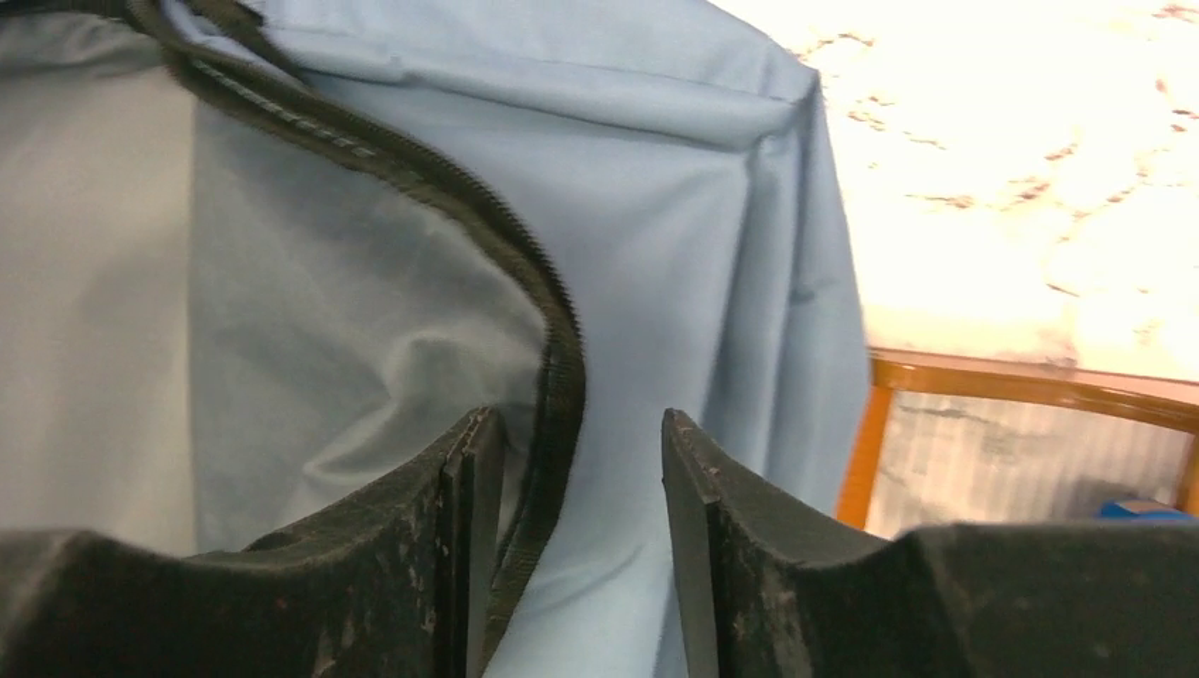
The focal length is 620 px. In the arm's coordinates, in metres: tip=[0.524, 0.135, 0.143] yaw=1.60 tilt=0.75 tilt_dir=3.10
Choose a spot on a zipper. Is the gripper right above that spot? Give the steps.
Zipper: pixel (559, 325)
Spot straight below the gripper: (578, 384)
Gap right in the image: about -0.006 m
Gap up in the image: about 0.019 m
Image right, in the arm's axes = (cos(yaw), sin(yaw)) = (cos(1.60), sin(1.60)) = (-0.029, 1.000)
Image up, in the arm's axes = (-sin(yaw), cos(yaw)) = (-1.000, -0.029)
Move = gap right * image right + gap up * image up = -0.006 * (-0.029, 1.000) + 0.019 * (-1.000, -0.029) = (-0.019, -0.007) m
New position = tip + move = (0.524, 0.135) + (-0.019, -0.007) = (0.505, 0.128) m
Length of the move = sqrt((-0.019)^2 + (-0.007)^2) = 0.02025 m
Lined up (within 0.02 m)? 0.02025 >= 0.02, so no
